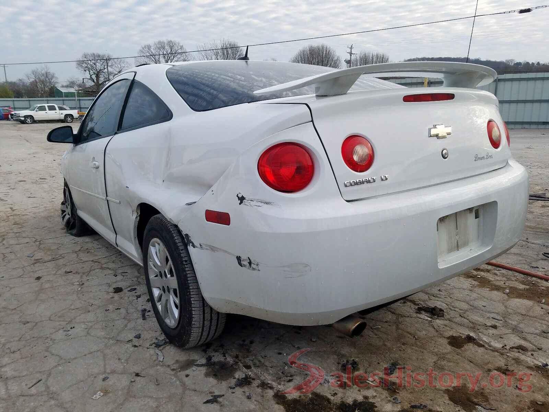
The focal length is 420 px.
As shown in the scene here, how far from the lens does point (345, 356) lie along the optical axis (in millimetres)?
2164

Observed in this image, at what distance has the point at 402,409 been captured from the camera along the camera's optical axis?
1772 millimetres

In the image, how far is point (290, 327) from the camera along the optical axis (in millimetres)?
2480

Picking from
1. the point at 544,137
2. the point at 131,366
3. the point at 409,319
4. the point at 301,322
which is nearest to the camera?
the point at 301,322

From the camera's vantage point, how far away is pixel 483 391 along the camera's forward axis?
1.87 m

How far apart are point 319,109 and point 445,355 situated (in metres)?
1.43

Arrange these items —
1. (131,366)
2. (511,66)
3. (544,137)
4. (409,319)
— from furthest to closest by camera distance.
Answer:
1. (511,66)
2. (544,137)
3. (409,319)
4. (131,366)

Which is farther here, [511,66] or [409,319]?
[511,66]

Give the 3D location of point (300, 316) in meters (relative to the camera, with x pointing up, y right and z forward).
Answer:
(-0.43, 0.10, 1.65)

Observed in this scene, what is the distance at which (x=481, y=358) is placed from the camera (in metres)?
2.11

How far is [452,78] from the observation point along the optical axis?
233 cm

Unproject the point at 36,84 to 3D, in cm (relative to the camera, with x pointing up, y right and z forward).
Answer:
(1705, -3330, 5869)

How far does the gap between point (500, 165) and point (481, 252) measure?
0.51 metres

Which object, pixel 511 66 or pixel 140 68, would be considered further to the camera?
pixel 511 66

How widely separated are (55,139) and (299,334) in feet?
9.31

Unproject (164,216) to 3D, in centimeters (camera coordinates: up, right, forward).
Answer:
(-6, -56, 215)

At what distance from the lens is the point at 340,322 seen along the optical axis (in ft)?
5.97

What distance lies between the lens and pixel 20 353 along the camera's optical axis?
2250mm

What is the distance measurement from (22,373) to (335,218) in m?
1.75

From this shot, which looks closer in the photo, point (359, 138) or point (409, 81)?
point (359, 138)

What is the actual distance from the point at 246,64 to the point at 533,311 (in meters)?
2.44

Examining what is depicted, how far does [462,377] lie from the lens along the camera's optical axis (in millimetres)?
1971

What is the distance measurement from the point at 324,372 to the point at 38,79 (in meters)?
69.3
